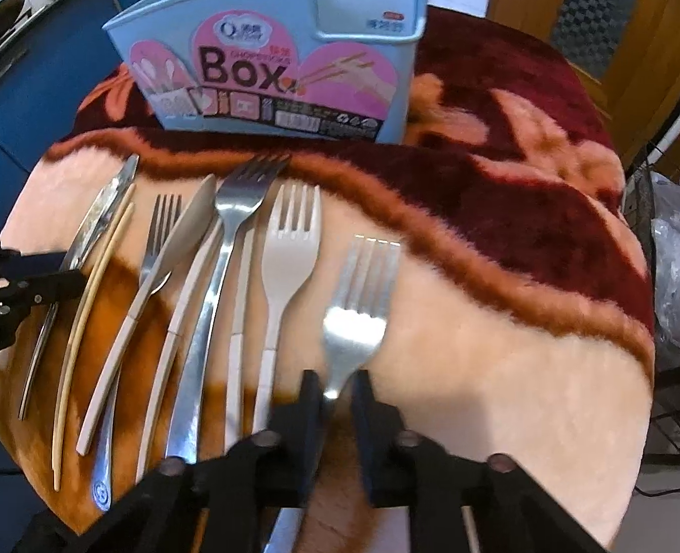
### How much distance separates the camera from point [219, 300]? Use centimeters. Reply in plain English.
Seen from the camera, point [219, 300] lies at a depth of 13.2 centimeters.

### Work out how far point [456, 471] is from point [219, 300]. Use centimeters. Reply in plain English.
Between point [456, 471] and point [219, 300], the distance is 11.5 centimeters.

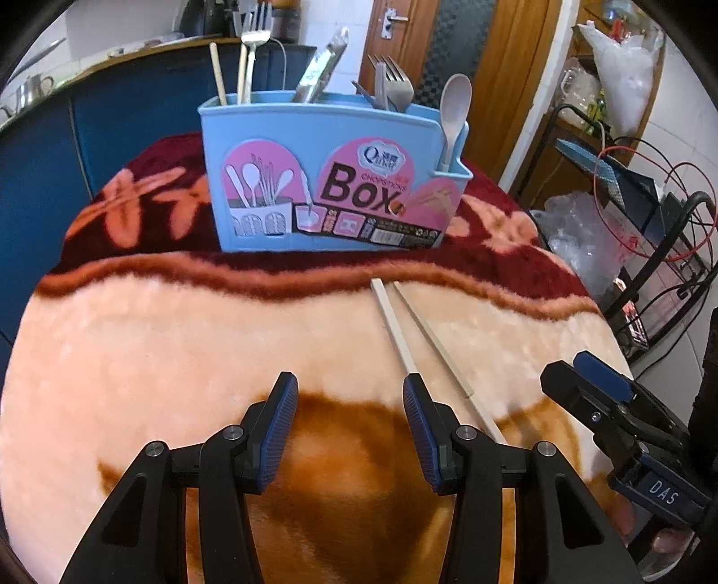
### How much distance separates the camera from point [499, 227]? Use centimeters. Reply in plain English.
Seen from the camera, point [499, 227] lies at a depth of 28.6 centimeters.

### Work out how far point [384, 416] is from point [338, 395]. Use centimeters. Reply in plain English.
Between point [384, 416] and point [338, 395], the distance is 2.6 centimeters.

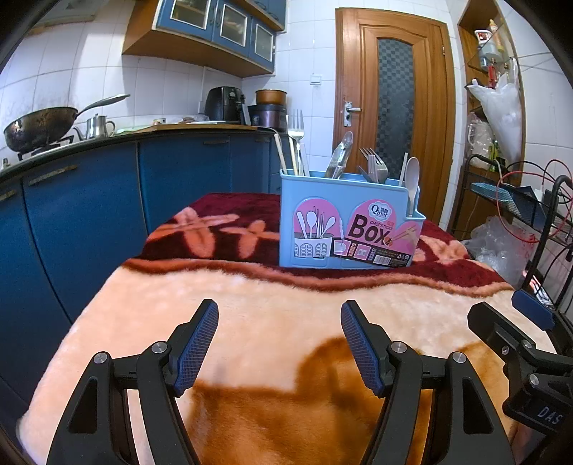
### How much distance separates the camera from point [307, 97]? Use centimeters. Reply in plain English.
Seen from the camera, point [307, 97] lies at a depth of 135.6 centimeters.

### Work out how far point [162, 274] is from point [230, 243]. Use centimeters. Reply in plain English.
Between point [162, 274] and point [230, 243], the distance is 10.8 centimeters.

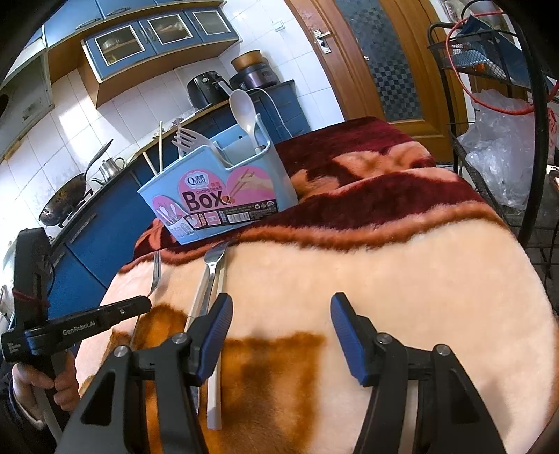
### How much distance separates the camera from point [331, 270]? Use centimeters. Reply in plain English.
Seen from the camera, point [331, 270] lies at a depth of 14.6 centimeters.

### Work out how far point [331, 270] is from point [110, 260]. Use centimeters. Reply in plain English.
Between point [331, 270] and point [110, 260], the distance is 82.6 centimeters.

